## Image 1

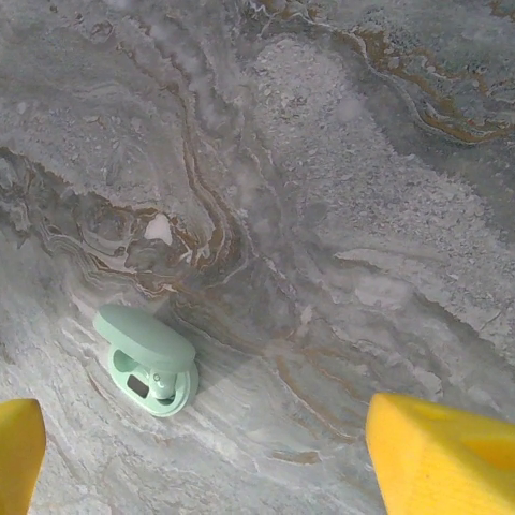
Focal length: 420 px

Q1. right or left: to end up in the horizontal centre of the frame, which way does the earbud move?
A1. right

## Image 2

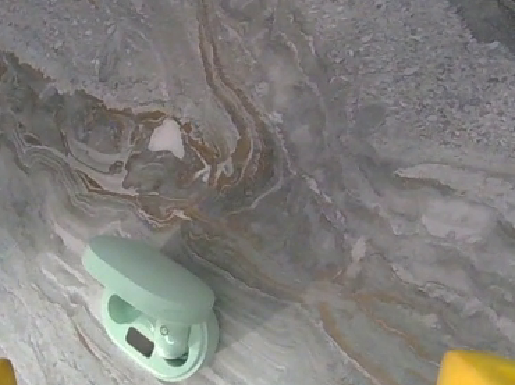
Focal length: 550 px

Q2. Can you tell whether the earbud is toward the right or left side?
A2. left

